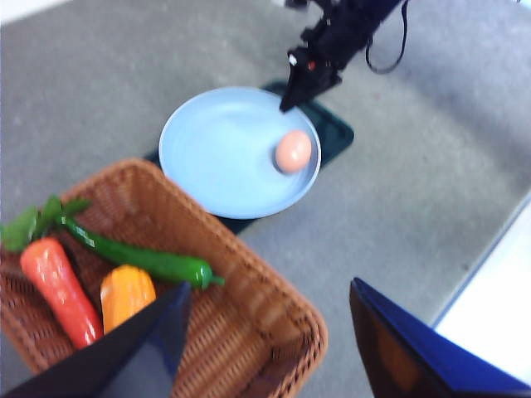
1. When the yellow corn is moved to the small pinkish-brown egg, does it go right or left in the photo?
right
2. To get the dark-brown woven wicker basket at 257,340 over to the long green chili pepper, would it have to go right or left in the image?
left
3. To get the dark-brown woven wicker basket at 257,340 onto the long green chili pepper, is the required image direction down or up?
up
